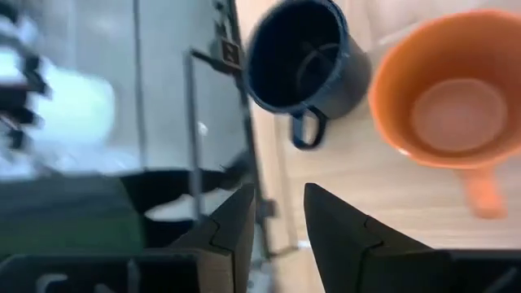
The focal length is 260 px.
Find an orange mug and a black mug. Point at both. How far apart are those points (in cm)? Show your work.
Orange mug: at (452, 97), depth ≈ 21.4 cm
Black mug: at (305, 60), depth ≈ 29.2 cm
Gap across the image ≈ 12.0 cm
Depth gap = 29.2 − 21.4 = 7.8 cm
Straight-line distance = √(gap across the image² + depth gap²) = √(12.0² + 7.8²) = 14.3 cm
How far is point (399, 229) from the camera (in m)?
0.240
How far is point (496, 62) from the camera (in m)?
0.168
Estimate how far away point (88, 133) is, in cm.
245.5
